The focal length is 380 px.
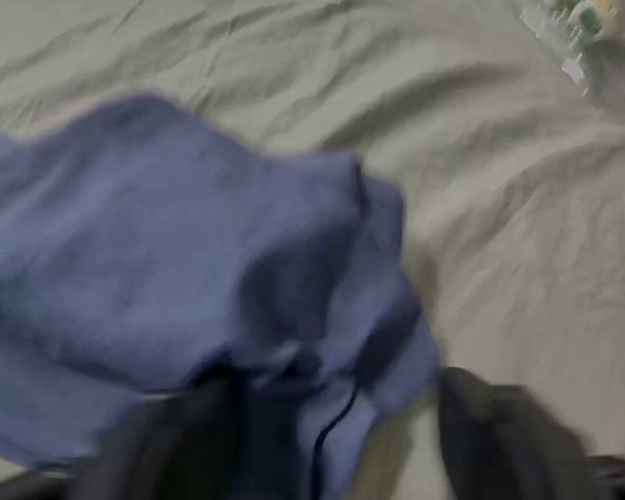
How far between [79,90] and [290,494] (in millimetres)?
227

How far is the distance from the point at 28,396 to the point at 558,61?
1.480 ft

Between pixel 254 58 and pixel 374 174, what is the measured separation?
4.21 inches

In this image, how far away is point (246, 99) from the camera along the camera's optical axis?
20.0 cm

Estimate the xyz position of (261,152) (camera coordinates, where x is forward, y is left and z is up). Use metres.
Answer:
(0.187, 0.026, 0.048)

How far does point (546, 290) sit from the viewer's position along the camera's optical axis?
181 millimetres

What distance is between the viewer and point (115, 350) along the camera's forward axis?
125 mm

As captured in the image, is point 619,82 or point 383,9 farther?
point 619,82

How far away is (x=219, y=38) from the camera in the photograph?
0.22 m

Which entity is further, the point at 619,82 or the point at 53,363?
the point at 619,82

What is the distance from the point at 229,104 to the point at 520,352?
0.20 m

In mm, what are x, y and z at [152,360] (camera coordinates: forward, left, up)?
(122, 55, -39)

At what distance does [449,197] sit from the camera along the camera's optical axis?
0.19m

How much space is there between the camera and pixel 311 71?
217 millimetres

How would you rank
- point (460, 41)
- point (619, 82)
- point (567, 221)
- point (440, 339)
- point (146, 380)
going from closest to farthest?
point (146, 380), point (440, 339), point (567, 221), point (460, 41), point (619, 82)

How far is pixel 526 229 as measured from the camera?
0.638 feet

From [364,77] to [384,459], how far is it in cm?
20.9

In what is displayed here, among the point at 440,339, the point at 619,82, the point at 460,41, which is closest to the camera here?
the point at 440,339

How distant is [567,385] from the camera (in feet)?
0.53

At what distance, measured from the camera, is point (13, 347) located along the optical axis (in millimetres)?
123

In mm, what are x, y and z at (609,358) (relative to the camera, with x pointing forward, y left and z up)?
(169, -166, -67)

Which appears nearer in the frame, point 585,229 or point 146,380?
point 146,380

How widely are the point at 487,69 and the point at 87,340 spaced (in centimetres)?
30.3
